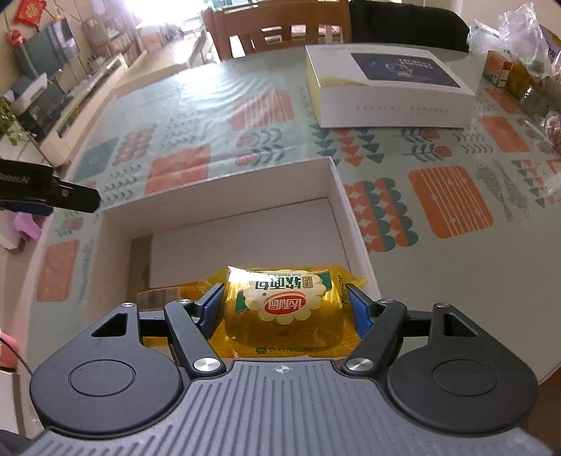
Query: Which one is more distant from the lens: the point at x=163, y=34 or the point at x=360, y=309?
Result: point at x=163, y=34
Query: Give me the direct distance from the yellow wrapped snack packet near x=284, y=309 to the point at x=122, y=322. Answer in meters. Leave out the unit.
Result: 0.068
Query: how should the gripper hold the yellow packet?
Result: grip it gently from both sides so the wrapper doesn't tear and whatever's inside doesn't get crushed.
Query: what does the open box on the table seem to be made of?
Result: white cardboard
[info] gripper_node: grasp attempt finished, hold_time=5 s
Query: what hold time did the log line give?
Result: the log gave a hold time of 5 s.
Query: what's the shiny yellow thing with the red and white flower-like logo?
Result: it looks like a packet in shiny yellow wrapping, probably some kind of snack.
